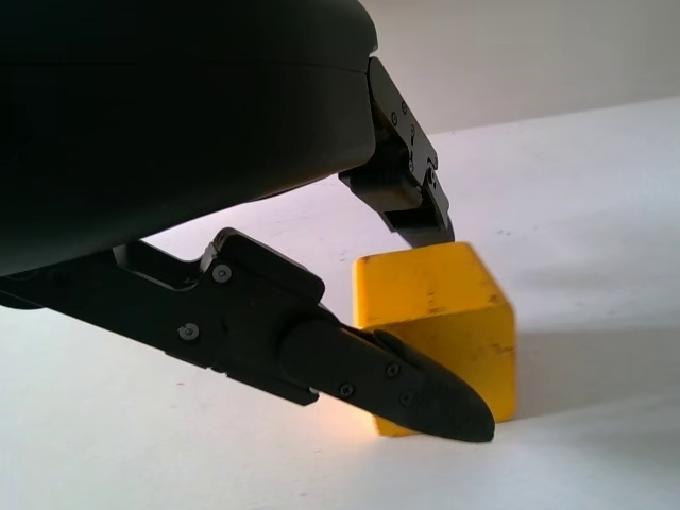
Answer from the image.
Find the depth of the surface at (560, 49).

35.1 centimeters

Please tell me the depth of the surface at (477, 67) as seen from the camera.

36.5 centimeters

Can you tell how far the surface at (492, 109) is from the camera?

38.7 centimeters

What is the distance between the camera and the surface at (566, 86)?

36.7 centimeters

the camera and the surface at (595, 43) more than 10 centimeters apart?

yep

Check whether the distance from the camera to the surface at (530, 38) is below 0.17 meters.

nope

